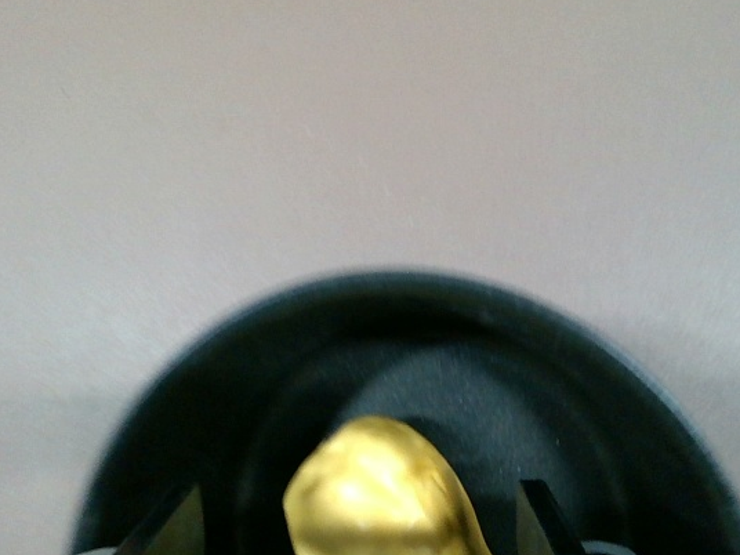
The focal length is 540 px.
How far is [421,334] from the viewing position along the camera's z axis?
20.9 cm

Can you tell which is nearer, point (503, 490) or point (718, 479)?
point (718, 479)

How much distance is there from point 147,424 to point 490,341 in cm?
12.0

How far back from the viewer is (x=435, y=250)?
0.22 metres

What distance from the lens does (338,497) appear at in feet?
0.52

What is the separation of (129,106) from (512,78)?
184 millimetres

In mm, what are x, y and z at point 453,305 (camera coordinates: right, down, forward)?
(23, 8, 149)

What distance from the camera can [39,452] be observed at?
24.8cm

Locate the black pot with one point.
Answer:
(615, 406)

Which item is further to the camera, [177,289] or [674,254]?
[177,289]

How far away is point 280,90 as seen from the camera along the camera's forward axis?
252 mm

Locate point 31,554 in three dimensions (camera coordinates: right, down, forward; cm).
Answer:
(-15.2, 12.4, 24.1)

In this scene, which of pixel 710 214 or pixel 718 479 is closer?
pixel 718 479

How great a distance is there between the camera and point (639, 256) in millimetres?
203

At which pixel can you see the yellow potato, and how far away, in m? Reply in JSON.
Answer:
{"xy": [394, 523], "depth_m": 0.152}

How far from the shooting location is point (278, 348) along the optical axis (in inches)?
7.41

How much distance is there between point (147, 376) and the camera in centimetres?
24.3

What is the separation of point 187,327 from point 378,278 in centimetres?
14.0

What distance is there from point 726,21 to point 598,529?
0.683ft
